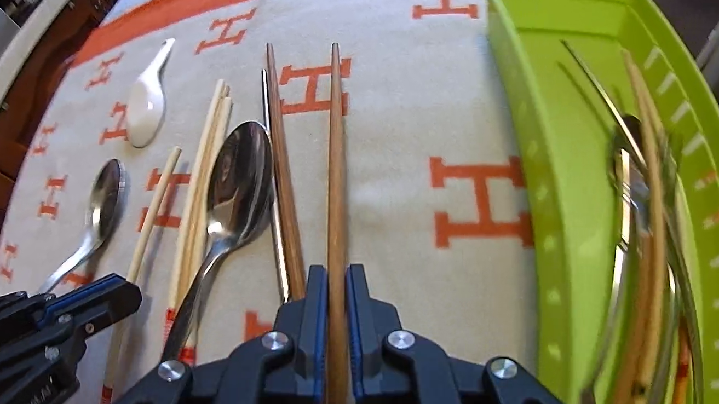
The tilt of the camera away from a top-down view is 24 degrees.
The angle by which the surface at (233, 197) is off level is 19 degrees.
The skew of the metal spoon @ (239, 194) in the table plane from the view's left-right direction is 73 degrees.
